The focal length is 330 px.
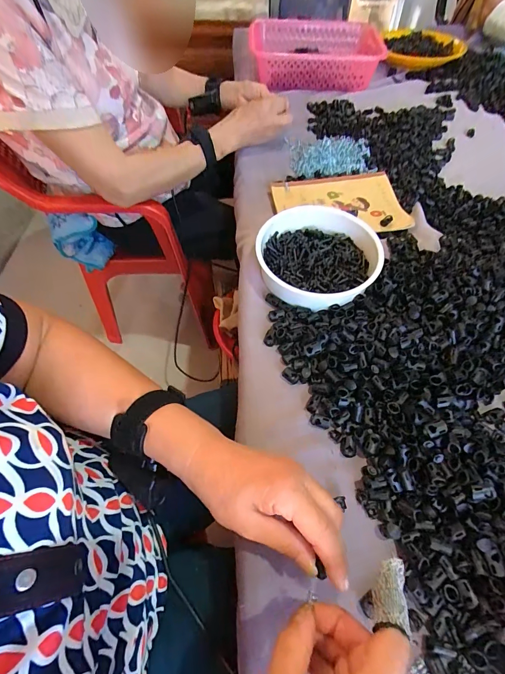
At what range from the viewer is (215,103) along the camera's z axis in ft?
2.200

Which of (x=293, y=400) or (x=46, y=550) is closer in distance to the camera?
(x=46, y=550)

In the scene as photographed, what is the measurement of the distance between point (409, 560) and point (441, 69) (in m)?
1.038

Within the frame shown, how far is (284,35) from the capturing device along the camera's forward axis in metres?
0.824

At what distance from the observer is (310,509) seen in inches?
8.85

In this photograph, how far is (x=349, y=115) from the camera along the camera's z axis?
68.5 centimetres

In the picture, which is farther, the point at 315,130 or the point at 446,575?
the point at 315,130

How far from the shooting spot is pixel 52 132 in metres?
0.479

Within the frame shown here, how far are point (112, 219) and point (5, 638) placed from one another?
66.5cm

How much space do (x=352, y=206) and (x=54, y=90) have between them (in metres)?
0.451

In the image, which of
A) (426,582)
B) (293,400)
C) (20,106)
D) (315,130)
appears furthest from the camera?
(315,130)

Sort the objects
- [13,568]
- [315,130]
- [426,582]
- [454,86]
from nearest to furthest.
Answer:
[13,568] → [426,582] → [315,130] → [454,86]

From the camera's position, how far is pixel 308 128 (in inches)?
27.12

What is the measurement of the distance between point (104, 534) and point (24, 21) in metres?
0.591

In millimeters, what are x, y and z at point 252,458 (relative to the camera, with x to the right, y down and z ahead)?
(1, 96, 255)

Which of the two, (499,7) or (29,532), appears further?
(499,7)

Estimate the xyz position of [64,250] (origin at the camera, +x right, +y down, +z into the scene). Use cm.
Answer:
(-38.8, -17.6, 71.0)

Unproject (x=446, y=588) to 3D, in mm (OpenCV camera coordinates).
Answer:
(161, 209, 258)

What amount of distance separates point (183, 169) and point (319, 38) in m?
0.578

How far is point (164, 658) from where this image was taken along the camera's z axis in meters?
0.323

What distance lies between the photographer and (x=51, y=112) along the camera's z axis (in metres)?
0.474

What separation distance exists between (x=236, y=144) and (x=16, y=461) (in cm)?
58.5

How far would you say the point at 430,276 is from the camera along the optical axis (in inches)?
16.11
